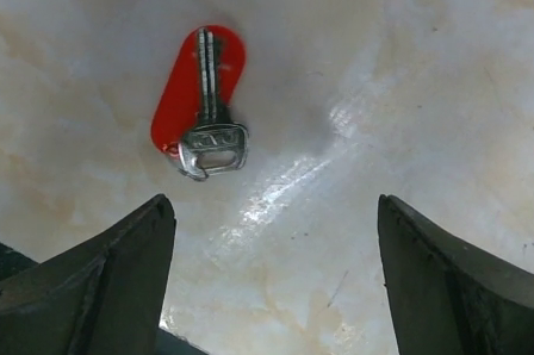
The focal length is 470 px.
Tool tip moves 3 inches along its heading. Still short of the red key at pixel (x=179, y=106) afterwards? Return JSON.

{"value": false}

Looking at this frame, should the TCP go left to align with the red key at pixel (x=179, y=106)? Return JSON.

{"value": true}

